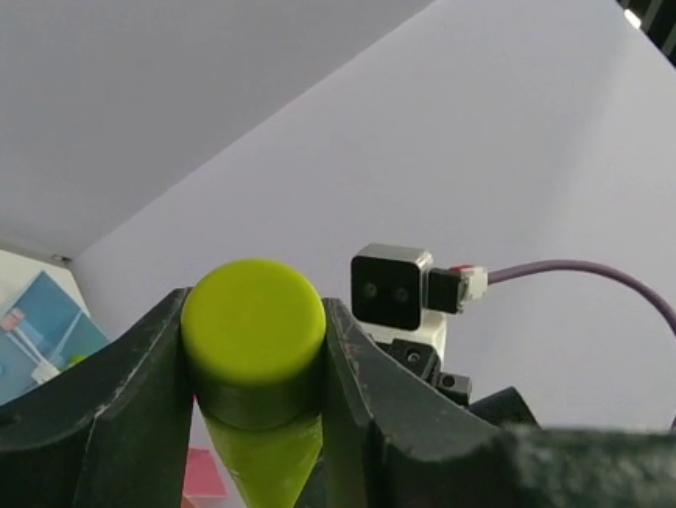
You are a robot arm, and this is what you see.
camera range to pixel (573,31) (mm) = 926
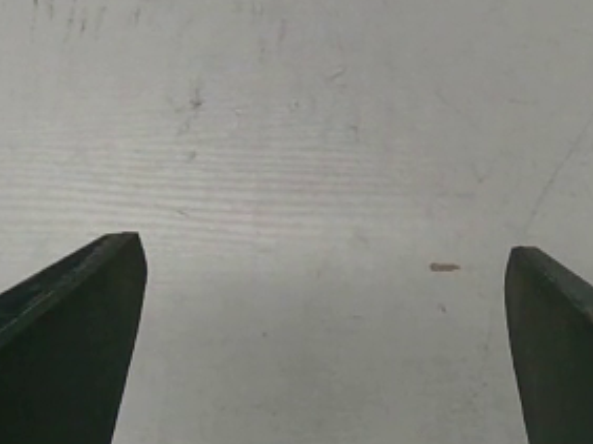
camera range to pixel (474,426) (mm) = 344
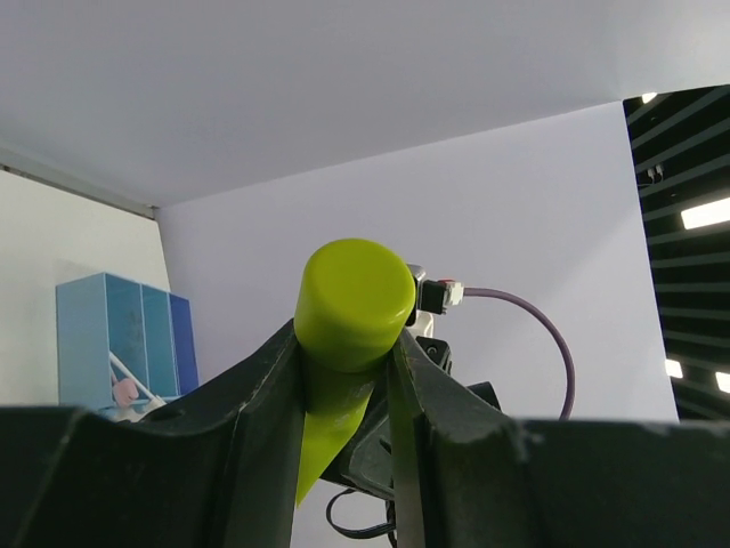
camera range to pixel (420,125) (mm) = 787
